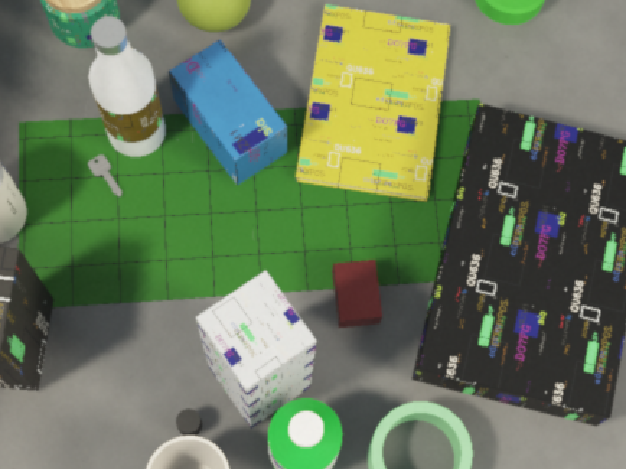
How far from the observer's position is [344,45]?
4.406 feet

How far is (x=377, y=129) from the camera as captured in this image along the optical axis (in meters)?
1.315

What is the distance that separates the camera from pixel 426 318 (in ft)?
4.129

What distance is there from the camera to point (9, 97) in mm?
1329

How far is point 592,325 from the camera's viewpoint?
1210mm

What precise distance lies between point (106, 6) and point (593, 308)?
584 mm

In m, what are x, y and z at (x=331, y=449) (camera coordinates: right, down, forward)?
(0.017, 0.194, 1.125)

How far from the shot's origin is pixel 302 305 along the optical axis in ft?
4.169

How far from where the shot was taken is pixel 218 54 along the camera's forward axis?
1266mm

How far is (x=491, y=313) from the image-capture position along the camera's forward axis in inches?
47.68

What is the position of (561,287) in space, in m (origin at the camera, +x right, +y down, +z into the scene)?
(0.247, 0.053, 1.221)

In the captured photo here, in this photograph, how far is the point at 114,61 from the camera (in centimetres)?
112.3

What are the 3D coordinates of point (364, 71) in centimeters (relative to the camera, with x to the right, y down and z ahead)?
(5.5, -17.6, 133.4)
